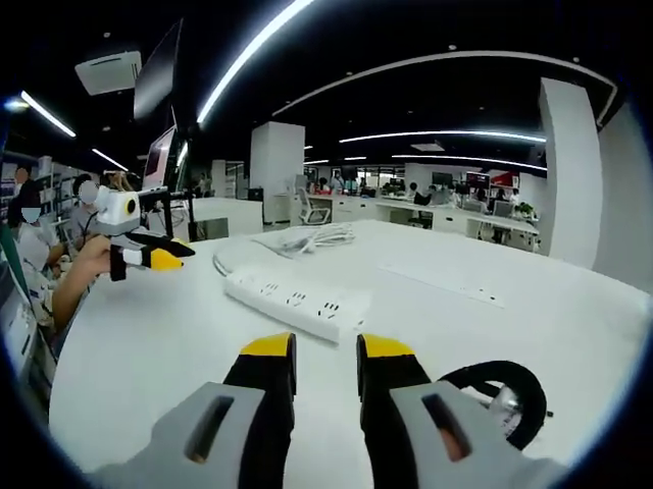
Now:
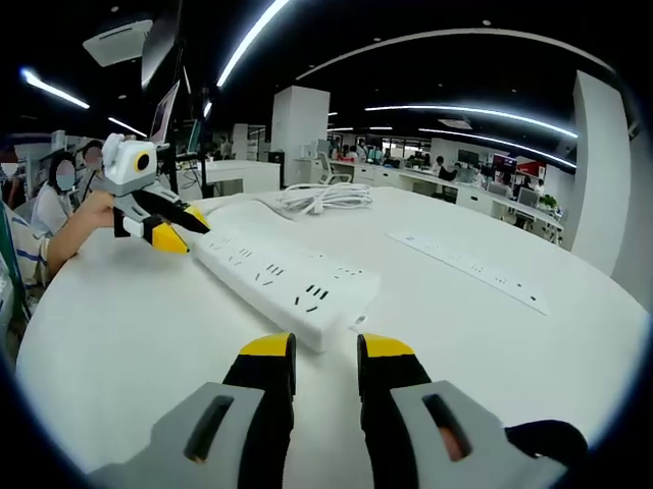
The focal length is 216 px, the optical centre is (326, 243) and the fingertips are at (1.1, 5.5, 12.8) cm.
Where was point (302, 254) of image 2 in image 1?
[304, 284]
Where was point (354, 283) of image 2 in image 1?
[354, 302]
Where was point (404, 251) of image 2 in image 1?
[387, 276]
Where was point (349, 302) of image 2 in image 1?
[347, 314]
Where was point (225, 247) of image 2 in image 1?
[253, 281]
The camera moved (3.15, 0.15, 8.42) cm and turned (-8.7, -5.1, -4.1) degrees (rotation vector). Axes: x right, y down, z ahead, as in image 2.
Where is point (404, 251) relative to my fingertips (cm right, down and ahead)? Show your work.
Match in image 1: (387, 276)
Lens distortion: small
Corrected for the turn = (387, 276) rotated by (8.7, 5.1, 4.1) degrees = (406, 248)
Disparity in y = 248 - 251 = -3 px, too small to triangulate
Depth ≈ 30.3 cm
Right of the camera ≈ 11.5 cm
Down from the camera ≈ 1.1 cm
Offset = (right, down, depth) - fingertips = (11.5, 1.1, 30.3) - (1.1, 5.5, 12.8) = (10.4, -4.4, 17.5) cm
If I closed now, would that point be between the fingertips? no
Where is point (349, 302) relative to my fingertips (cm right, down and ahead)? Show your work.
Match in image 1: (347, 314)
Lens distortion: too large to triangulate
Depth ≈ 15.1 cm
Right of the camera = (x - centre x) * depth / focal length = (349 - 326) * 15.1 / 216 = 1.6 cm
Down from the camera = (y - centre y) * depth / focal length = (302 - 243) * 15.1 / 216 = 4.1 cm
Offset = (right, down, depth) - fingertips = (1.6, 4.1, 15.1) - (1.1, 5.5, 12.8) = (0.5, -1.4, 2.3) cm
If I closed now, would that point be between the fingertips? no
